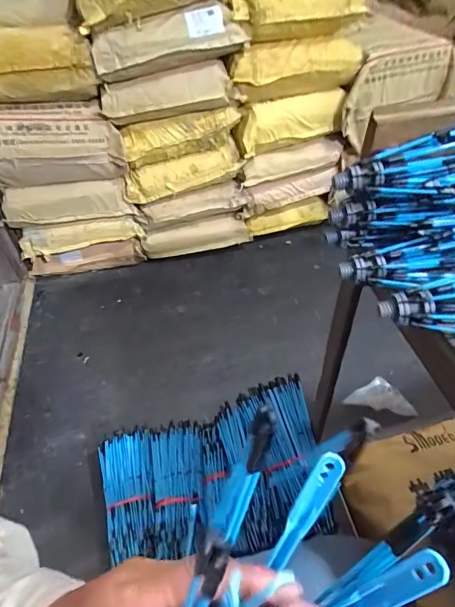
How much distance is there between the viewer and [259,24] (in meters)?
1.106

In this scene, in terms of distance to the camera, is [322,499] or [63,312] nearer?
[322,499]

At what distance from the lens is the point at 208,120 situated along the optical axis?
123.8 cm

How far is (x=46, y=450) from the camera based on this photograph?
3.428 feet

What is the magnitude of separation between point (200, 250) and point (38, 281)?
620 mm

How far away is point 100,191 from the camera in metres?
1.313

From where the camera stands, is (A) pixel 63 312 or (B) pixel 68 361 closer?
(B) pixel 68 361

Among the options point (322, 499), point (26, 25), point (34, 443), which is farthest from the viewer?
point (26, 25)

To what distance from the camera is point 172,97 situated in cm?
124.5

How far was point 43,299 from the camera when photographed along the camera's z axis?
4.662ft

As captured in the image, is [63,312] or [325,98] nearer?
[325,98]

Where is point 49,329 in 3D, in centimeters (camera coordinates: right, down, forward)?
(-60.9, 9.0, 133.4)

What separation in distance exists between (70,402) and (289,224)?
101.6 centimetres

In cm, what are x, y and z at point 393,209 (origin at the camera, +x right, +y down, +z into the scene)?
(14.1, -8.0, 33.0)

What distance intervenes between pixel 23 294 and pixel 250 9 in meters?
1.146

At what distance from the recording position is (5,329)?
129.5 centimetres

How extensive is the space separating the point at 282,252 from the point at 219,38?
2.390 ft

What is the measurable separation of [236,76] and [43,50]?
542 millimetres

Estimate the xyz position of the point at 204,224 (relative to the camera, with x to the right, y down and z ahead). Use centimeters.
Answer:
(-8.6, -29.8, 147.5)

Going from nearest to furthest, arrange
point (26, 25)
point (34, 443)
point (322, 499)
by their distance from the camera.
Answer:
point (322, 499), point (34, 443), point (26, 25)

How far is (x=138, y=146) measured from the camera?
127.2 centimetres

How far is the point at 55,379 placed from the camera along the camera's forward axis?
46.75 inches

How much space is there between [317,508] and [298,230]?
57.19 inches
